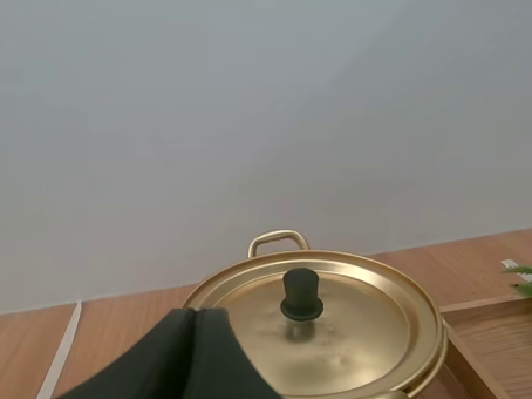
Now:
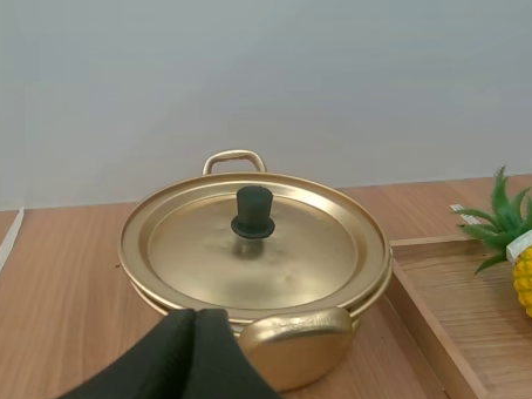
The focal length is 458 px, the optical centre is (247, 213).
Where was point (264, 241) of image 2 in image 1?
[314, 322]
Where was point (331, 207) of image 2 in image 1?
[377, 280]
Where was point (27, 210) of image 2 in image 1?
[84, 303]
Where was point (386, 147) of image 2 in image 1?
[426, 209]
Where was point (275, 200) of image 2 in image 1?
[322, 277]
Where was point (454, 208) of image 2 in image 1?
[505, 264]
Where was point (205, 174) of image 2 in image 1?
[250, 257]
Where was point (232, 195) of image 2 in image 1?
[279, 276]
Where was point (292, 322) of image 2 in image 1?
out of view
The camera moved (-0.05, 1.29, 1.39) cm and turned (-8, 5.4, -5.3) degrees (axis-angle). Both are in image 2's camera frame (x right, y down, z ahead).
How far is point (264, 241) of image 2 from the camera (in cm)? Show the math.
In image 1: (314, 322)
Lens distortion: small
Corrected for the turn = (314, 322) rotated by (8, -5.4, 5.3) degrees = (262, 259)
Shift in y = 259 - 241 = 18 px
Pixels from centre = 259 - 213 = 46 px
Depth = (focal length × move down - pixels from centre × move ahead) / shift = (458 × 1.29 - 46 × 1.39) / 18 = (590.82 - 63.94) / 18 = 526.88 / 18 = 29.3 cm
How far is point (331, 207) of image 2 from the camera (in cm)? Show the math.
In image 1: (377, 280)
Lens distortion: small
Corrected for the turn = (377, 280) rotated by (8, -5.4, 5.3) degrees = (327, 224)
Shift in y = 224 - 207 = 17 px
Pixels from centre = 224 - 213 = 11 px
Depth = (focal length × move down - pixels from centre × move ahead) / shift = (458 × 1.29 - 11 × 1.39) / 17 = (590.82 - 15.29) / 17 = 575.53 / 17 = 33.9 cm
